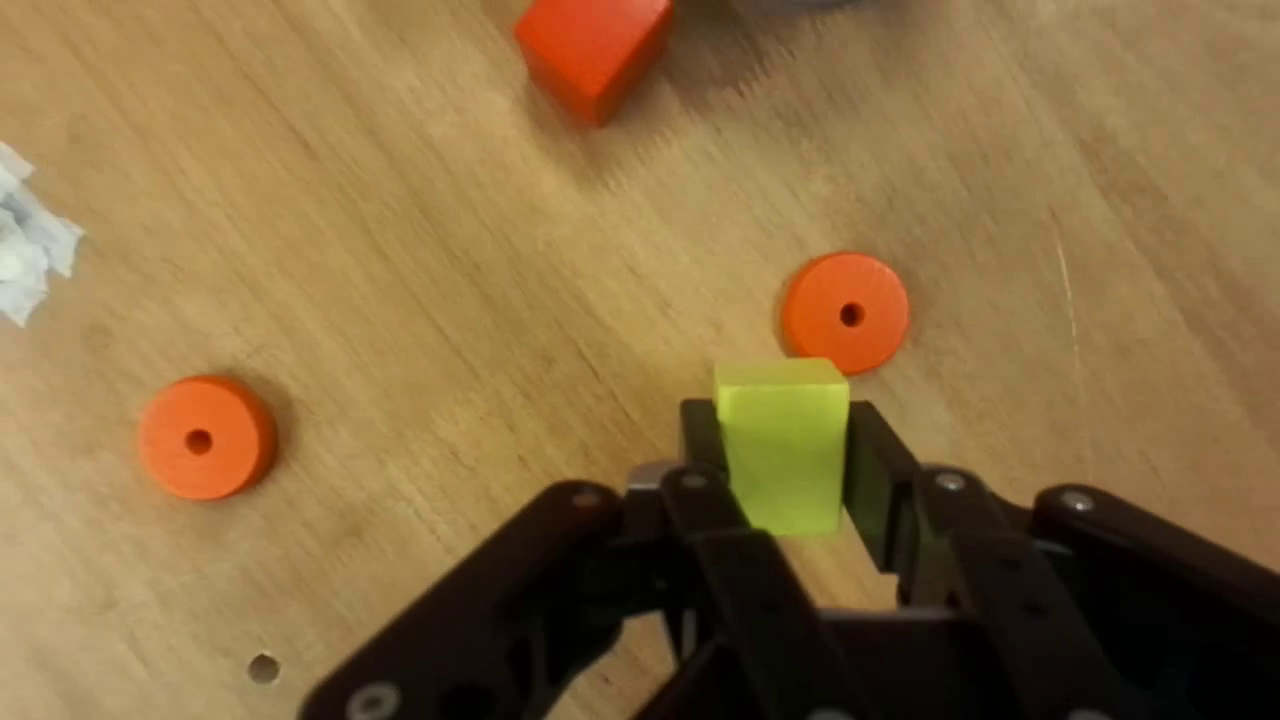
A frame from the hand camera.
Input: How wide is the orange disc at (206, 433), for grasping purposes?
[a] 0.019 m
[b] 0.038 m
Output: b
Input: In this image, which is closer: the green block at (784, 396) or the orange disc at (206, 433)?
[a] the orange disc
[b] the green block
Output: b
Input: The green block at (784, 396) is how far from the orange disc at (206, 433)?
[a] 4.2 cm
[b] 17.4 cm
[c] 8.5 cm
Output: b
